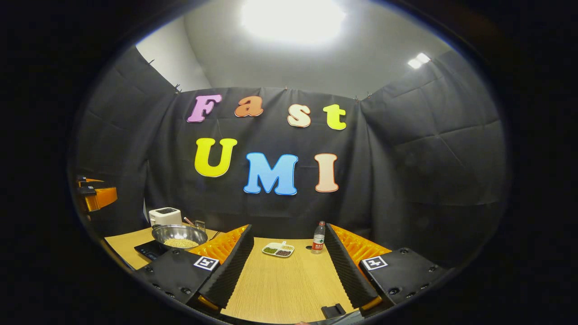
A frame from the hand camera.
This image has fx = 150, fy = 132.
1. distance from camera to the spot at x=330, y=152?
102.8 cm
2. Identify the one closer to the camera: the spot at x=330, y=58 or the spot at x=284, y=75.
the spot at x=330, y=58
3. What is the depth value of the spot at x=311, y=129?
106.3 cm
